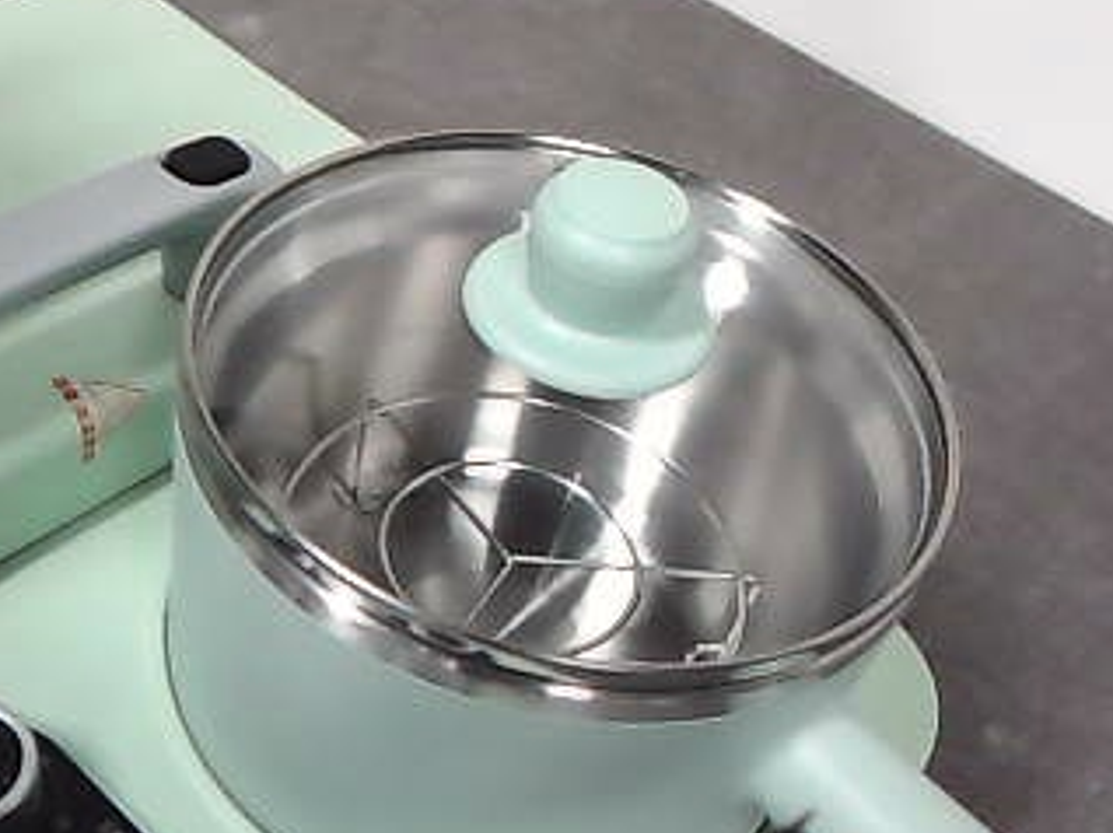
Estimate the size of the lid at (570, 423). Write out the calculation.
True span: about 15.5 cm
Edges: (182, 355), (954, 492)
Span in pixels = sqrt((954 - 182)^2 + (492 - 355)^2) = 784 px
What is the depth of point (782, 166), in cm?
65.6
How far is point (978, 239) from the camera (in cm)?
63.7
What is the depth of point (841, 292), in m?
0.35
